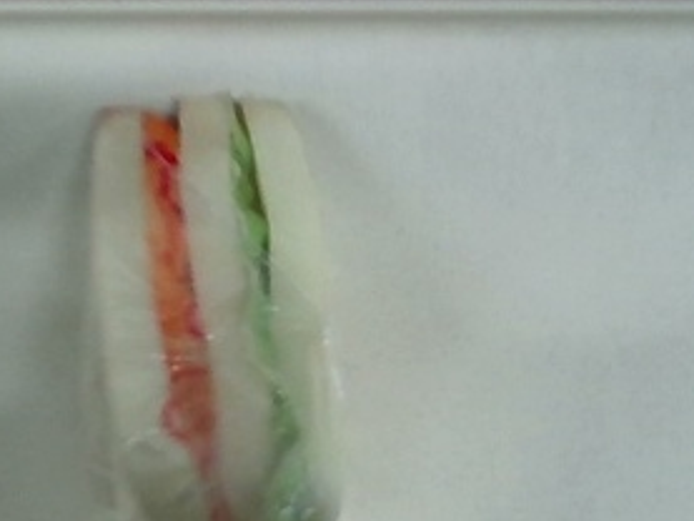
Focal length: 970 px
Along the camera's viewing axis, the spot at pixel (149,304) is 192 millimeters out.
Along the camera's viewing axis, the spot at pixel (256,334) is 188 millimeters out.
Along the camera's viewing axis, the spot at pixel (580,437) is 280 millimeters out.
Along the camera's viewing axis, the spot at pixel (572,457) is 281 millimeters out.
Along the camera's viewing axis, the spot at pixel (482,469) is 277 millimeters out.
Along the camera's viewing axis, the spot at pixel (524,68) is 252 millimeters out.
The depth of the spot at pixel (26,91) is 232 millimeters.
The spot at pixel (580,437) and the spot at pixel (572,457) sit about 6 millimeters from each other.
